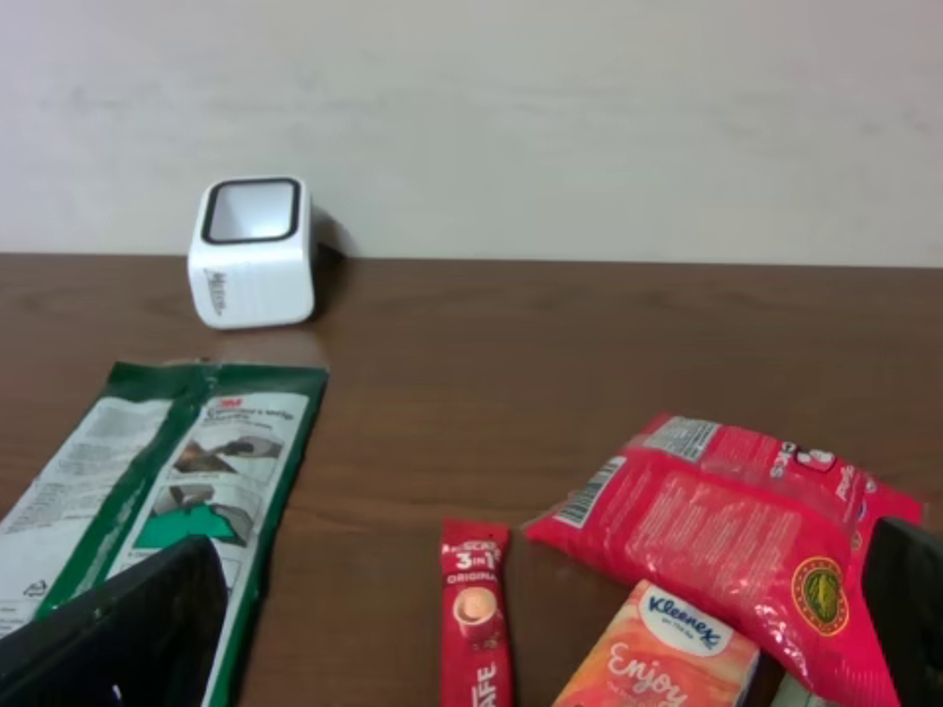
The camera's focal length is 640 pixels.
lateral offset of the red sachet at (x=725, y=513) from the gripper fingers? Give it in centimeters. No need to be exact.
Right by 8 cm
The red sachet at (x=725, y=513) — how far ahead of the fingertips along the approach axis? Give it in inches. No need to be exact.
~6 in
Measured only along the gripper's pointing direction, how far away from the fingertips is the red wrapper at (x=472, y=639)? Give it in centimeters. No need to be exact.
~11 cm
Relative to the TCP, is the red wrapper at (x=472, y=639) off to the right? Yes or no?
No
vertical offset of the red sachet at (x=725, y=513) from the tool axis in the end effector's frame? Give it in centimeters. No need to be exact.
Down by 11 cm
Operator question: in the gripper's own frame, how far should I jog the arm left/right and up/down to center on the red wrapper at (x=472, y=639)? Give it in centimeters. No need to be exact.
Left by 2 cm, down by 14 cm
